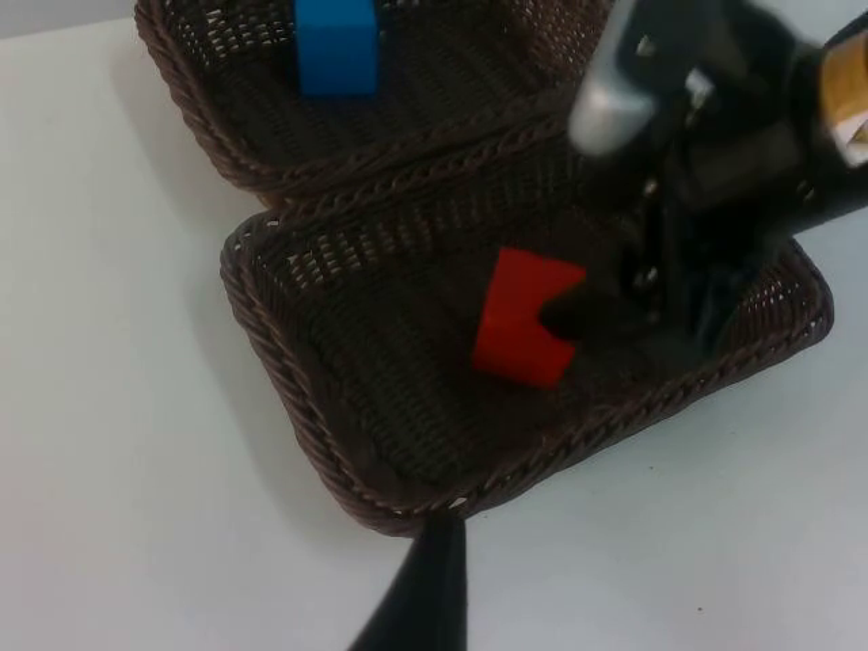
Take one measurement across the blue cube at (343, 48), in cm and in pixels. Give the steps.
Actual size ≈ 5.1 cm
Endpoints: (296, 48), (377, 48)
Size in the image = 377 - 296 = 81 px
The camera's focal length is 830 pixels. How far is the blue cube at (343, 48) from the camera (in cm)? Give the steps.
Depth = focal length * actual size / size in the image = 830 * 5.1 / 81 = 52.3 cm
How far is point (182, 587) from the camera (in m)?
0.397
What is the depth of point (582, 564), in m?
0.422
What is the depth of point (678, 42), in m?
0.271
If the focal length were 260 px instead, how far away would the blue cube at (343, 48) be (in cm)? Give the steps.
Depth = focal length * actual size / size in the image = 260 * 5.1 / 81 = 16.4 cm
